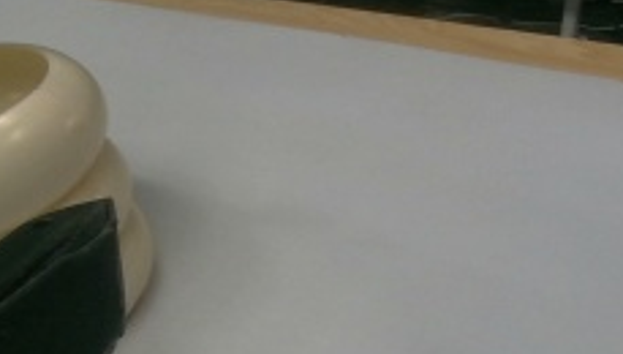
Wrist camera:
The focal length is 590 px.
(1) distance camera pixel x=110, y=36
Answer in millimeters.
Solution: Looks like 499 mm.
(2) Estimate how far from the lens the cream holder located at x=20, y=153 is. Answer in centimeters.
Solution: Depth: 18.0 cm.
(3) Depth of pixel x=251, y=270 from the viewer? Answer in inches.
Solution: Estimated at 10.1 in.
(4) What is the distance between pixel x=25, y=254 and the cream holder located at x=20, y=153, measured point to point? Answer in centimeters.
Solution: About 12.2 cm.
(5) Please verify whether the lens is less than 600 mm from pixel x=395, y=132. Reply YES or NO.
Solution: YES
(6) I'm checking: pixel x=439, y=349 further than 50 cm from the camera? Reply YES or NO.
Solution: NO
